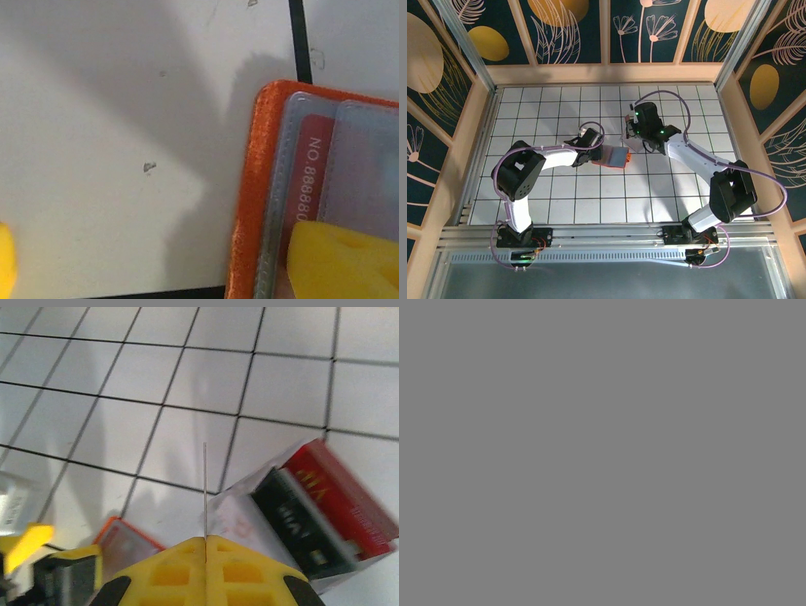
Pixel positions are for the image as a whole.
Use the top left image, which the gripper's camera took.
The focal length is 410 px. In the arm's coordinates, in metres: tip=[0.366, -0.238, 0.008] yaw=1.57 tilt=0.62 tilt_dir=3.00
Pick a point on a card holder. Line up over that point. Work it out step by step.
Card holder: pixel (247, 215)
Where the gripper would land: (148, 238)
Offset right in the image ≈ 0.024 m
Offset up in the image ≈ 0.006 m
Image right, in the arm's axes = (cos(yaw), sin(yaw)) = (cos(1.57), sin(1.57)) = (0.001, 1.000)
Image up, in the arm's axes = (-sin(yaw), cos(yaw)) = (-1.000, 0.001)
Move = offset right × image right + offset up × image up = 0.024 × (0.001, 1.000) + 0.006 × (-1.000, 0.001) = (-0.006, 0.024) m
New position = tip + move = (0.366, -0.238) + (-0.006, 0.024) = (0.360, -0.214) m
Length of the move = √((-0.006)² + 0.024²) = 0.025 m
Lined up before moving (within 0.02 m)? 0.025 ≥ 0.02, so no
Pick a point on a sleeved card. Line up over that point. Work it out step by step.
Sleeved card: pixel (308, 163)
Where the gripper would land: (148, 238)
Offset right in the image ≈ 0.039 m
Offset up in the image ≈ 0.018 m
Image right, in the arm's axes = (cos(yaw), sin(yaw)) = (cos(1.57), sin(1.57)) = (0.001, 1.000)
Image up, in the arm's axes = (-sin(yaw), cos(yaw)) = (-1.000, 0.001)
Move = offset right × image right + offset up × image up = 0.039 × (0.001, 1.000) + 0.018 × (-1.000, 0.001) = (-0.018, 0.039) m
New position = tip + move = (0.366, -0.238) + (-0.018, 0.039) = (0.348, -0.199) m
Length of the move = √((-0.018)² + 0.039²) = 0.043 m
Lined up before moving (within 0.02 m)? 0.043 ≥ 0.02, so no
